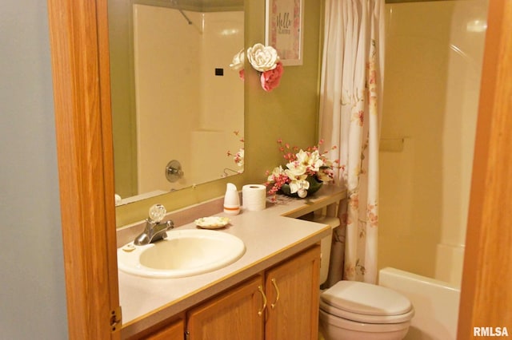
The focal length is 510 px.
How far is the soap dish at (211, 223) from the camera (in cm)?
202.1
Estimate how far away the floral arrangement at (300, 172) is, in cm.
251.6
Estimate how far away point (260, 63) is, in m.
2.420
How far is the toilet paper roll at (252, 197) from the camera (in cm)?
230.9
